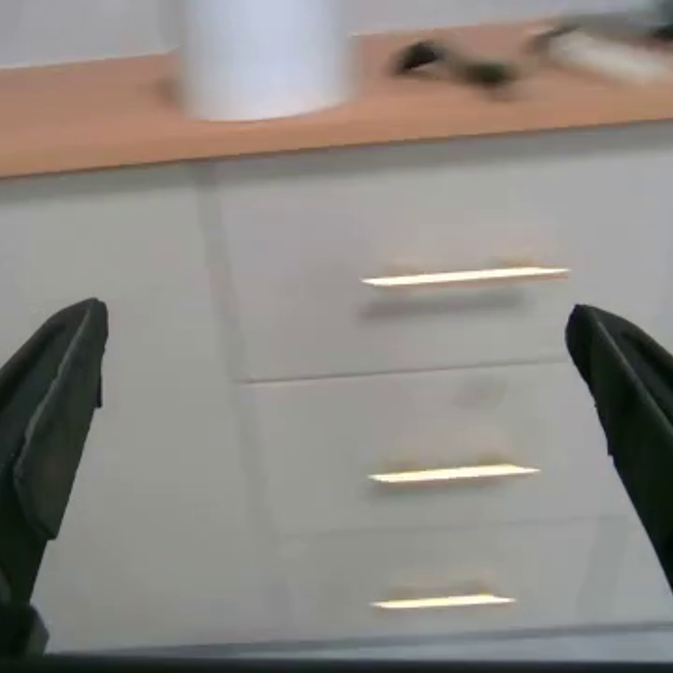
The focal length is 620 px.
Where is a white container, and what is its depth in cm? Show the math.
Location: (268, 49)
Endpoints: (182, 60), (350, 60)
Span in the image = 350 - 182 = 168 px
Real span: about 12.7 cm
Depth = focal length * real span / span in the image = 620 * 12.7 / 168 = 46.9 cm
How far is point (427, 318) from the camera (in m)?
0.543
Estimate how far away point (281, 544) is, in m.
0.707
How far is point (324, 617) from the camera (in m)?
0.793
